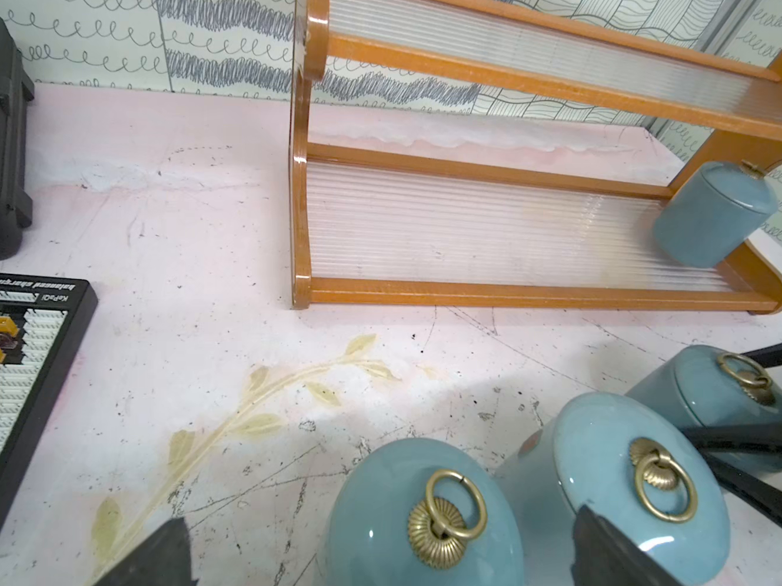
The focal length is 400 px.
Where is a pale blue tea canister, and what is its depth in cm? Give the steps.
Position in the image: (418, 560)
Edges: (324, 536), (523, 577)
Apparent size = √((523 − 324)² + (577 − 536)²) = 203 px
True size ≈ 7.4 cm
Distance = focal length × true size ÷ apparent size = 400 × 7.4 ÷ 203 = 14.6 cm
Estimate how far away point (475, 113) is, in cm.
58.2
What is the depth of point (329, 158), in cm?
38.6
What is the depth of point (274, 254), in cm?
32.3
